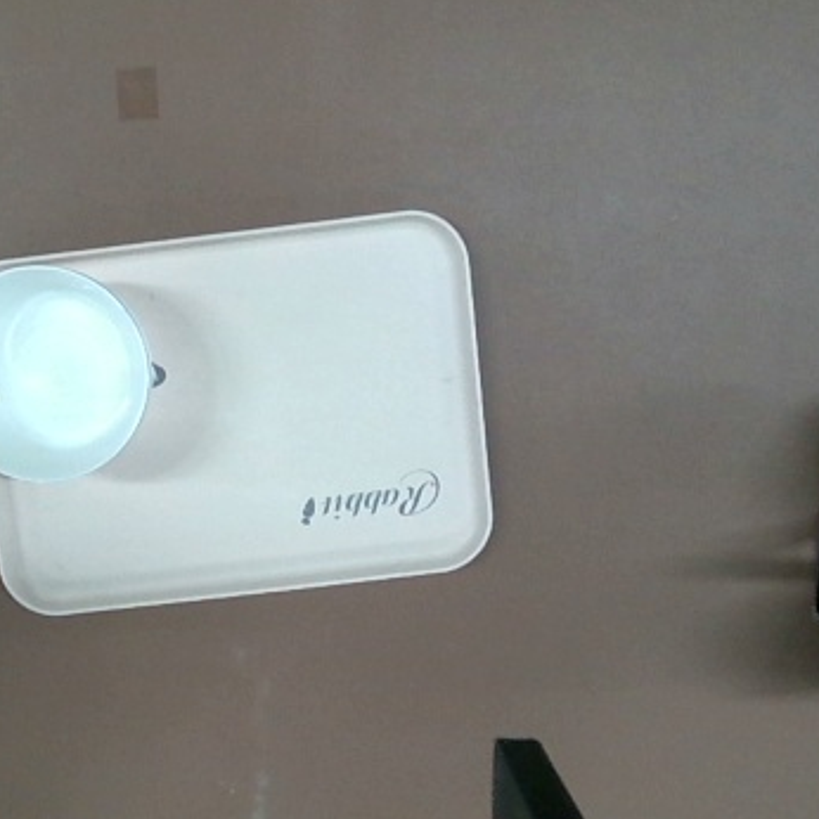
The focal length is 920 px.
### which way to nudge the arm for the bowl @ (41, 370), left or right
Left

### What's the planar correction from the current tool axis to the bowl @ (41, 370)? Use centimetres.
Left 13.4 cm / up 5.4 cm

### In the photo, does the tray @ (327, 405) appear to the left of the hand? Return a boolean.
False

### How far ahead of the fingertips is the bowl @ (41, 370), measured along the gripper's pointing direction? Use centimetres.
38.3 cm

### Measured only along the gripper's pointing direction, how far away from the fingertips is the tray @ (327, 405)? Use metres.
0.400 m

